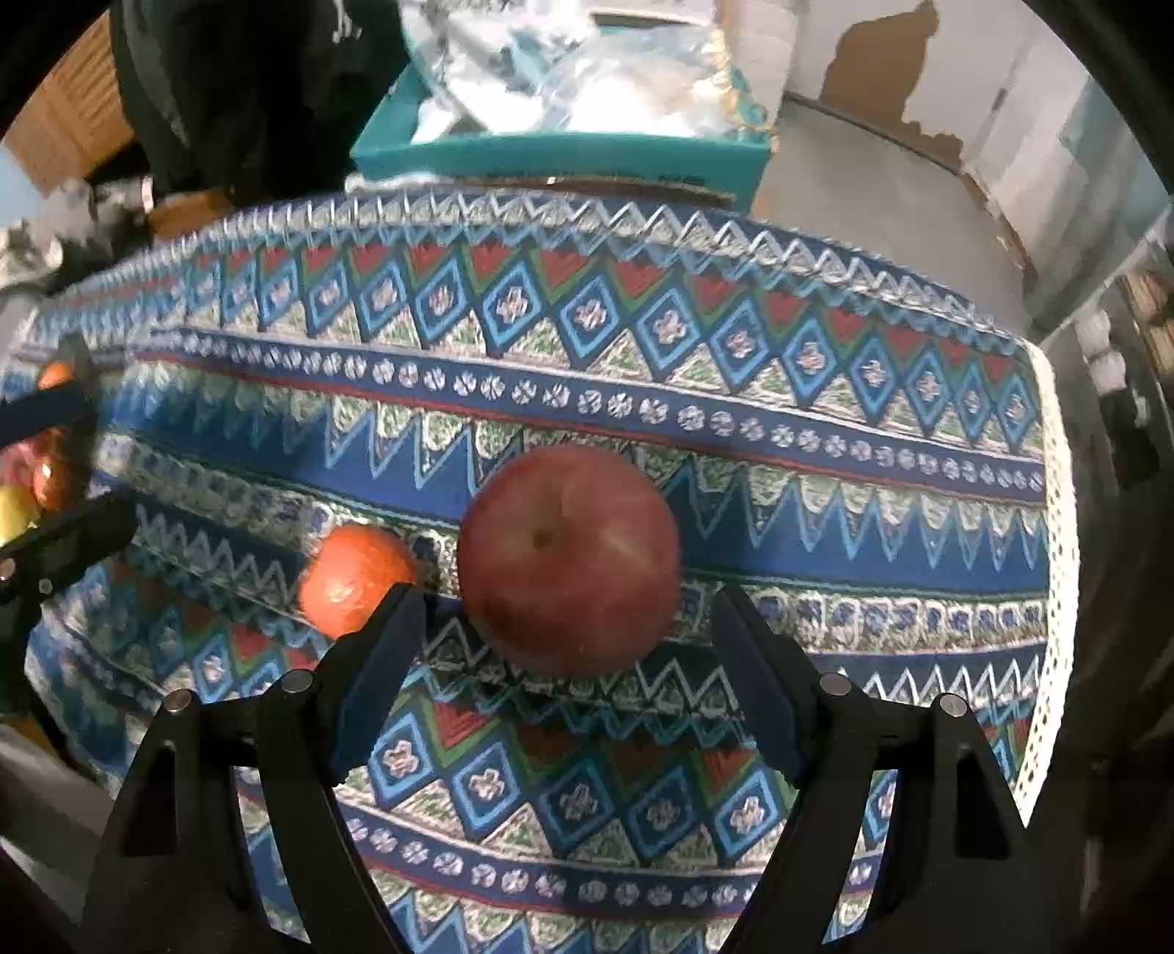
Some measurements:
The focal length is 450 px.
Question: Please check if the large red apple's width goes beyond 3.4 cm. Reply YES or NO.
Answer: YES

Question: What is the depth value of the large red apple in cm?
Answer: 11.8

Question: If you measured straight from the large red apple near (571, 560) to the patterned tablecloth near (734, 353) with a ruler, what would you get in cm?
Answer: 13.2

